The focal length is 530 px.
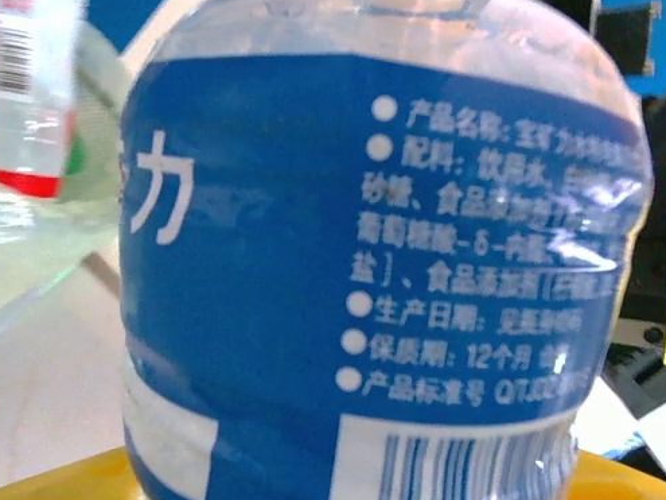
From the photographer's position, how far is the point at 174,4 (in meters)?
0.68

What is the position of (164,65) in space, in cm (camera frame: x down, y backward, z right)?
(-2.1, -5.9, -1.9)

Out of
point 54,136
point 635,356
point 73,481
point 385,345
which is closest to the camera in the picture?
point 385,345

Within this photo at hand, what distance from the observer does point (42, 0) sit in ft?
0.95

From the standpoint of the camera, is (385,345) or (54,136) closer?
(385,345)

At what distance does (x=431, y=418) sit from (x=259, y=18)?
43 mm

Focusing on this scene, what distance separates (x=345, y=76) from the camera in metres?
0.05

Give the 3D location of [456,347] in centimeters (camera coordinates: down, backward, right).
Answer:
(0.9, -4.9, 1.1)

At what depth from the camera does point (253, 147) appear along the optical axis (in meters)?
0.05

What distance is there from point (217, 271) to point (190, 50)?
0.02 meters

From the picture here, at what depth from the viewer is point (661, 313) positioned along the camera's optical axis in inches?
7.13

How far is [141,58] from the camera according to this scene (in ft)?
2.30

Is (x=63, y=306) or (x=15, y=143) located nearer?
(x=15, y=143)

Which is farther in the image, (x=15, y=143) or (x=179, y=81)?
(x=15, y=143)

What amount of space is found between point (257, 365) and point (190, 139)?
24 millimetres

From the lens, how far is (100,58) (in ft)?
1.25

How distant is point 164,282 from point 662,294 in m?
0.18

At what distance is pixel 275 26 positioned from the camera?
0.05 metres

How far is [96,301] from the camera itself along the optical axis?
66.2 centimetres

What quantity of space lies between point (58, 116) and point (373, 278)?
1.034 ft

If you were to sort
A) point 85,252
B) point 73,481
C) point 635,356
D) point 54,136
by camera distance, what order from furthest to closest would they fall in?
point 54,136 > point 635,356 > point 85,252 > point 73,481

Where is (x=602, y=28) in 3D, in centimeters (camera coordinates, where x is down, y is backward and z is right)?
(-7.4, -18.2, 9.0)

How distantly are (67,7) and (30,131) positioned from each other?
77mm
